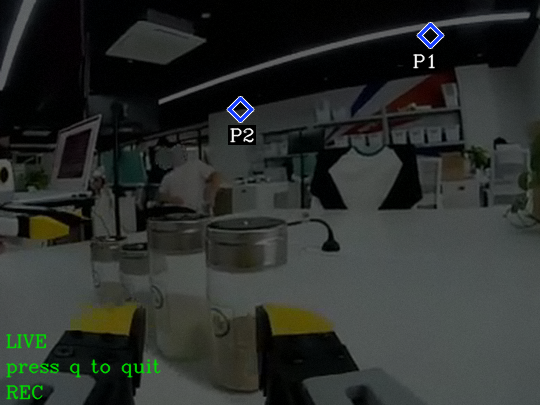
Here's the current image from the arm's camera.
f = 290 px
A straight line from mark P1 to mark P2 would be 4.0 m long.
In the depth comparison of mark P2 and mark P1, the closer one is mark P1.
